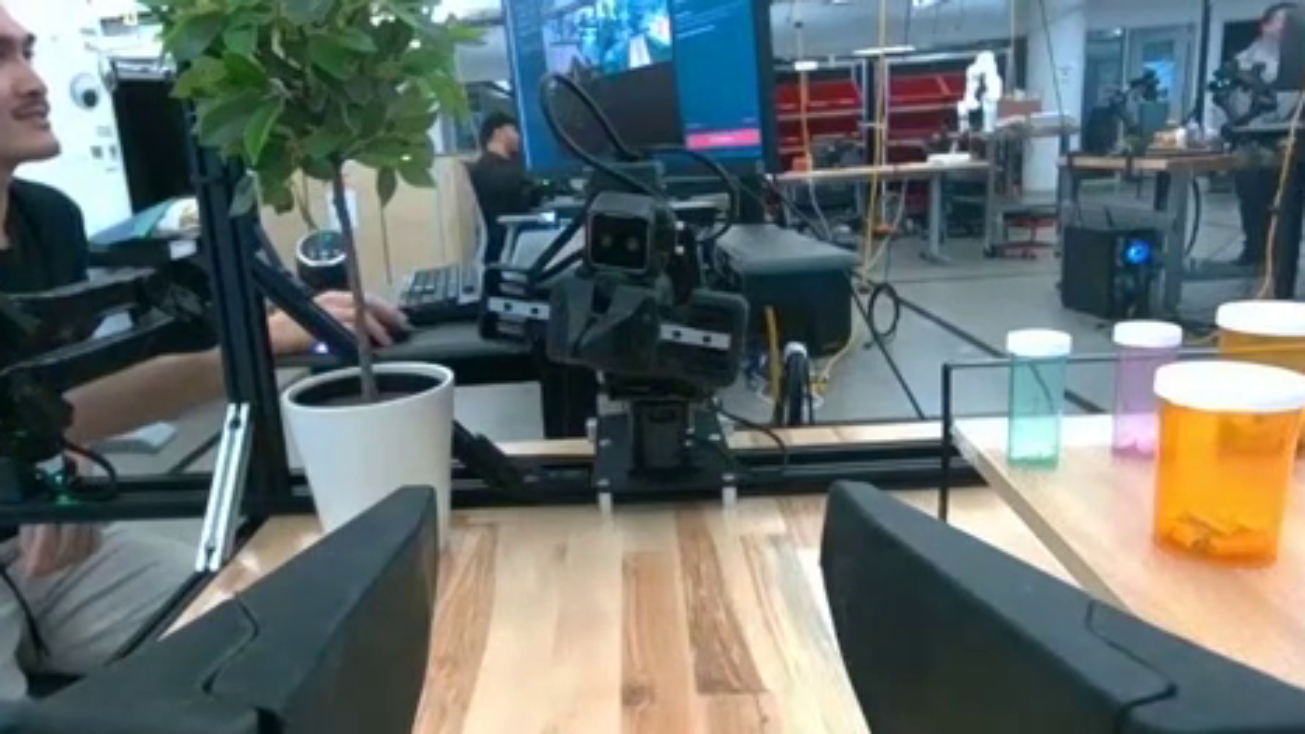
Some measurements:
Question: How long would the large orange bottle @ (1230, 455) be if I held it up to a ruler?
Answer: 7.3cm

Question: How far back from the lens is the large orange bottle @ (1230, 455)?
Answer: 31.5cm

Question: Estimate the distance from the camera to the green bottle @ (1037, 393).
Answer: 42.8cm

